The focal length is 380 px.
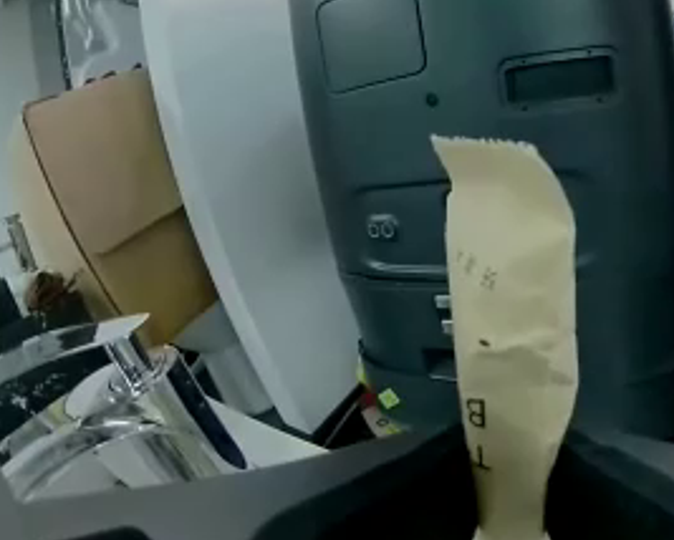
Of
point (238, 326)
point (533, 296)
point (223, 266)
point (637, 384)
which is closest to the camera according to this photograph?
point (533, 296)

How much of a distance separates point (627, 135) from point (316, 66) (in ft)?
1.35

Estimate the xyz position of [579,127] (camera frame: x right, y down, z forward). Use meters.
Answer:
(0.237, -0.150, 0.317)

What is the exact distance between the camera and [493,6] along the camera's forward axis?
1.046 ft

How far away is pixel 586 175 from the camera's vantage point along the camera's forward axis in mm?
332

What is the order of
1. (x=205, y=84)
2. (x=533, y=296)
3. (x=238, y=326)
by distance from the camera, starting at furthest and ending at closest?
1. (x=238, y=326)
2. (x=205, y=84)
3. (x=533, y=296)

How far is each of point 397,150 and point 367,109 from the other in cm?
6.6

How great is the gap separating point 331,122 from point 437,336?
1.122 feet

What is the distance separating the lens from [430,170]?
44.5 centimetres

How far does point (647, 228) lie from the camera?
0.32 metres

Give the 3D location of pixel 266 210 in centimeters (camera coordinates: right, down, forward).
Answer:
(-13.3, -10.8, 75.4)

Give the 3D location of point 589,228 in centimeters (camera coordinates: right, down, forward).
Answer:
(27.1, -4.4, 35.2)

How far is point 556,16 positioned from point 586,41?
4.1 centimetres

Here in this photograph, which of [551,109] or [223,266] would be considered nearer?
[551,109]

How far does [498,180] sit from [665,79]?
39.6 cm

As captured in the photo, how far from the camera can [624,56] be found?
26.7 cm

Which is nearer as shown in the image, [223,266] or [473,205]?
[473,205]

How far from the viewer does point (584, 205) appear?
34.5 centimetres

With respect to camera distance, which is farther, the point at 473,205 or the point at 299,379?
the point at 299,379

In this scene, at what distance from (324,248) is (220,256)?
22.2cm

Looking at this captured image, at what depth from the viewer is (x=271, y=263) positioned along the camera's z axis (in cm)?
77.1

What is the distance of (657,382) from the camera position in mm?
386

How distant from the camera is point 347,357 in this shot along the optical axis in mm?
917
